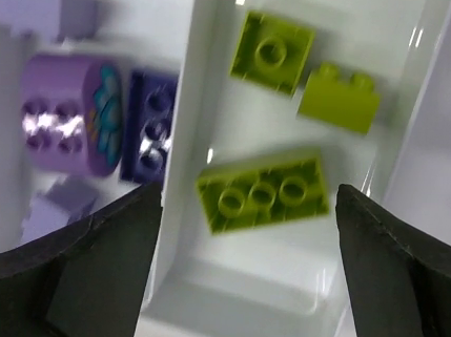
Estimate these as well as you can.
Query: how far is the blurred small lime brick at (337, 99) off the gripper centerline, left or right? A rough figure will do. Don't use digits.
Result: Thirty-eight millimetres to the right.
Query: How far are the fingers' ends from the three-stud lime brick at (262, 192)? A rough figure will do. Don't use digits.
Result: Fifty-nine millimetres.
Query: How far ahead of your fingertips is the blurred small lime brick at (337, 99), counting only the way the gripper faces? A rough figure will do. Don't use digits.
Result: Forty-six millimetres.
